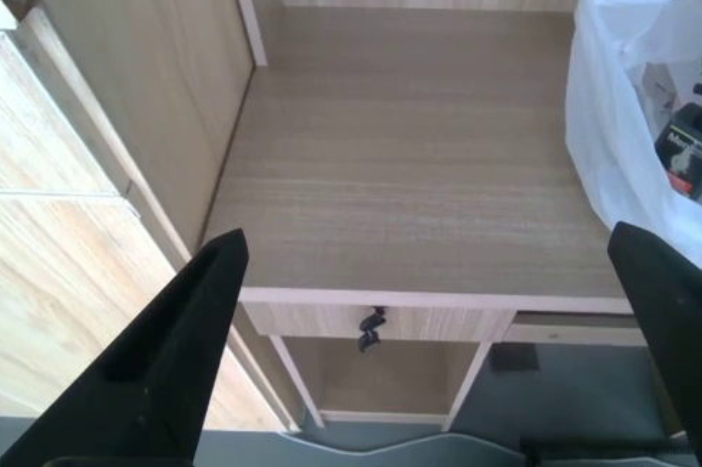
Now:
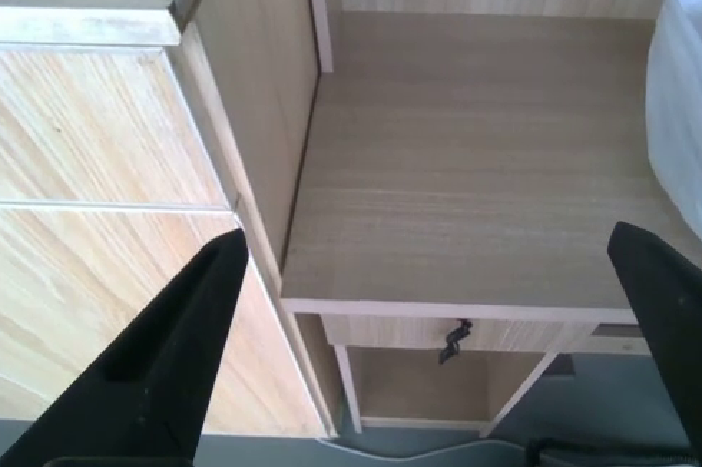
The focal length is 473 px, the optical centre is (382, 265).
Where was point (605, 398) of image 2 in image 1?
[566, 392]
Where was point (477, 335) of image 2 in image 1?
[399, 324]
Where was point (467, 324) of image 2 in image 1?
[380, 311]
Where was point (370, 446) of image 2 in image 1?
[333, 440]
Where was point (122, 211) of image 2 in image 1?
[15, 198]
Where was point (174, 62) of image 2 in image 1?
[22, 47]
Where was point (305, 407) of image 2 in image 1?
[255, 400]
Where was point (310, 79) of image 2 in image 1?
[240, 73]
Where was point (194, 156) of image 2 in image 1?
[69, 142]
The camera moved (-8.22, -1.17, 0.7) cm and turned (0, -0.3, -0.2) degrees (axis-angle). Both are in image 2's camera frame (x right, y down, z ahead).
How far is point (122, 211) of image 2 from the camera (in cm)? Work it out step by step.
In image 1: (15, 198)
Lens distortion: small
Without the rotation = (15, 198) rotated by (0, 0.3, 0.2) degrees = (19, 197)
Parallax in x = 19 - 122 = -103 px
Pixels from centre = 19 - 382 = -363 px
Depth = (focal length * move right - pixels from centre * move ahead) / parallax = (473 * (-8.22) - (-363) * 0.7) / (-103) = (-3888.06 - (-254.1)) / (-103) = -3633.96 / (-103) = 35.3 cm
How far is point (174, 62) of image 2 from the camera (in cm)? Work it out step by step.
In image 1: (22, 47)
Lens distortion: small
Without the rotation = (22, 47) rotated by (0, 0.3, 0.2) degrees = (27, 47)
Parallax in x = 27 - 174 = -147 px
Pixels from centre = 27 - 382 = -355 px
Depth = (focal length * move right - pixels from centre * move ahead) / parallax = (473 * (-8.22) - (-355) * 0.7) / (-147) = (-3888.06 - (-248.5)) / (-147) = -3639.56 / (-147) = 24.8 cm
